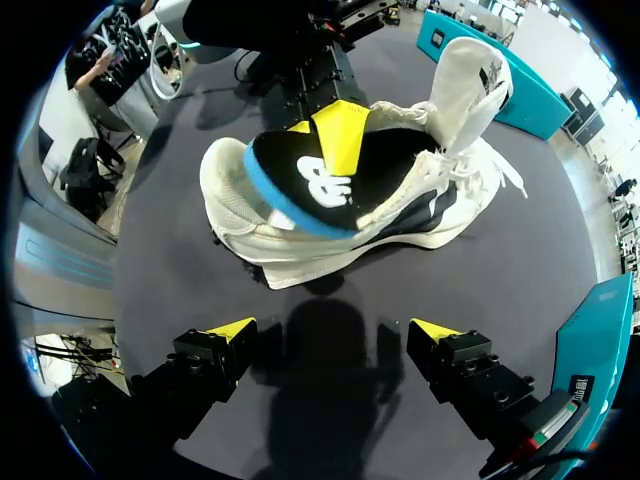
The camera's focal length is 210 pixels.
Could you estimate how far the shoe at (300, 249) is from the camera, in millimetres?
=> Estimated at 115mm.
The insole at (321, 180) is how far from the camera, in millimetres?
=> 93mm.
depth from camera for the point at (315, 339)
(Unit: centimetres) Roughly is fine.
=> It's 17cm away.
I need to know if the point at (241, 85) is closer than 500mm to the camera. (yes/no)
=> Yes.
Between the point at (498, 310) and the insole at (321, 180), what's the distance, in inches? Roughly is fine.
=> 9in
